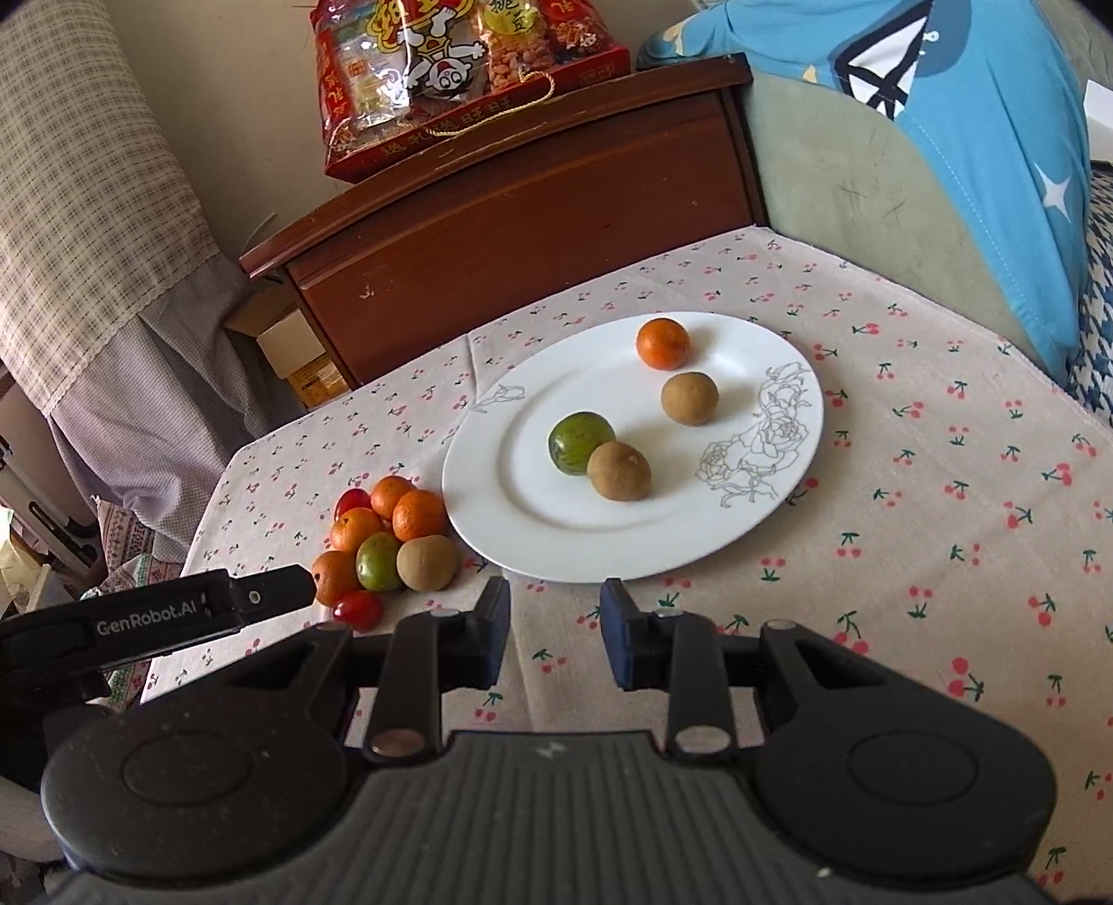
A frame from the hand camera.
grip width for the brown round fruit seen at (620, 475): 2.8 cm
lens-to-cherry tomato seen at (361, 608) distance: 23.4 cm
